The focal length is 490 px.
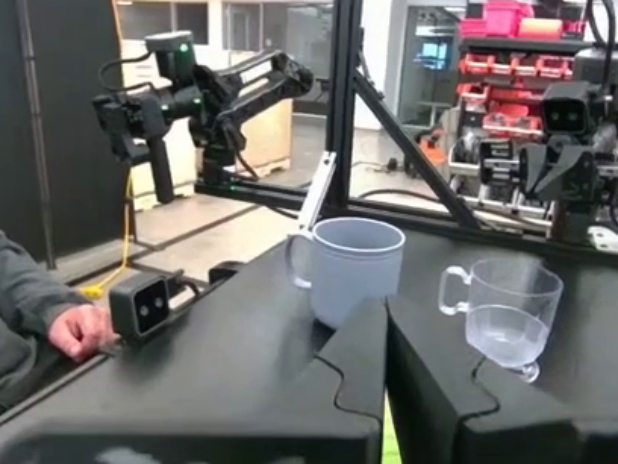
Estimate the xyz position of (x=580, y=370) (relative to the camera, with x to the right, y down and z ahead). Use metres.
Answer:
(0.237, 0.121, 0.417)

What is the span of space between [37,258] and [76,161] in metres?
0.525

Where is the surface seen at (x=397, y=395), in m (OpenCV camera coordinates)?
(0.016, 0.029, 0.086)

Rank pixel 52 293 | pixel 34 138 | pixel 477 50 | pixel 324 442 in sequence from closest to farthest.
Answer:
pixel 324 442 → pixel 52 293 → pixel 477 50 → pixel 34 138

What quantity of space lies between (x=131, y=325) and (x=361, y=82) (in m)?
0.486

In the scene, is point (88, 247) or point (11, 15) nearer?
point (11, 15)

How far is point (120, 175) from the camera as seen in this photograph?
285.0cm

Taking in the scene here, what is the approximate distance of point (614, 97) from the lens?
530mm

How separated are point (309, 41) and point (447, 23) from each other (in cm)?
123.6

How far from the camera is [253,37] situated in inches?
180.55

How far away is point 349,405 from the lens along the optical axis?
0.199ft

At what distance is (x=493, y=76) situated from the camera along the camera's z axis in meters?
2.061

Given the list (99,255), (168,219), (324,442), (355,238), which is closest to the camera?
(324,442)

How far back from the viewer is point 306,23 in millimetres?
4353

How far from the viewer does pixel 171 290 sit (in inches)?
18.81

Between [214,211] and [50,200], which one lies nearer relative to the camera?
[50,200]

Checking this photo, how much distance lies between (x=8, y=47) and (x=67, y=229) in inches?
35.42

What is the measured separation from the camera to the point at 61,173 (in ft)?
8.356

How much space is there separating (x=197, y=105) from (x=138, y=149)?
12.7cm

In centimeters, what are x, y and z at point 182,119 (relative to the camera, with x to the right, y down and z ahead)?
(-20.2, -18.2, 80.7)

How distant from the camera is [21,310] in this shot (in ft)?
2.709

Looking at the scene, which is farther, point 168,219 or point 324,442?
point 168,219

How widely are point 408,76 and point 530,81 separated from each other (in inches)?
107.43
